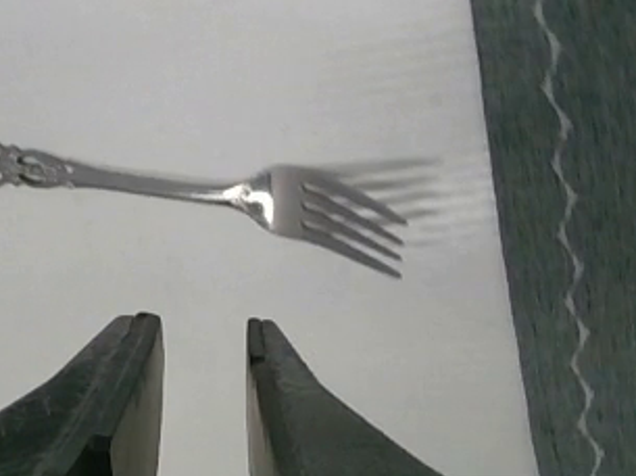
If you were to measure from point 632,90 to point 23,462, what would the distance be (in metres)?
0.211

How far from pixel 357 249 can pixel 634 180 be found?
0.296 ft

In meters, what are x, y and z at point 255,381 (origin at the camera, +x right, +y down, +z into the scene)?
(-0.008, 0.019, 0.108)

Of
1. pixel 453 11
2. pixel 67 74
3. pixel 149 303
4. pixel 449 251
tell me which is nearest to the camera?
pixel 453 11

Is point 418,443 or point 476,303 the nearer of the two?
point 476,303

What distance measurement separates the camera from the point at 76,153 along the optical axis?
1.022 ft

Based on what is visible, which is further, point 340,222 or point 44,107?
point 44,107

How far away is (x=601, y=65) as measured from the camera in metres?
0.241

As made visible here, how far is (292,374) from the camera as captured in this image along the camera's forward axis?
110 mm

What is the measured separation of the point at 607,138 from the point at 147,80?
0.154m

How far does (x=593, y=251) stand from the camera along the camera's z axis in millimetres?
262

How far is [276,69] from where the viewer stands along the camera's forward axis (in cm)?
27.3

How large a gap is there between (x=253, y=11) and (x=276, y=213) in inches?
2.79

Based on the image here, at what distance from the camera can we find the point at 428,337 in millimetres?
292

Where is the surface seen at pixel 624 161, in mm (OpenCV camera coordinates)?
(89, -22, 249)

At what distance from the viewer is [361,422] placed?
9.6 cm

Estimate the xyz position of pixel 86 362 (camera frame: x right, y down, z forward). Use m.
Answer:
(-0.032, 0.017, 0.112)

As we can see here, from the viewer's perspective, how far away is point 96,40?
29.0cm

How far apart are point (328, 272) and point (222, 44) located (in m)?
0.088

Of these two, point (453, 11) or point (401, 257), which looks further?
point (401, 257)

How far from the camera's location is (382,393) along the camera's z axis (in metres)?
0.308

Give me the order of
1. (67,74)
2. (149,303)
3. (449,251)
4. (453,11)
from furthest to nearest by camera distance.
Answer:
(149,303), (67,74), (449,251), (453,11)

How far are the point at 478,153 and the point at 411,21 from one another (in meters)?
0.046
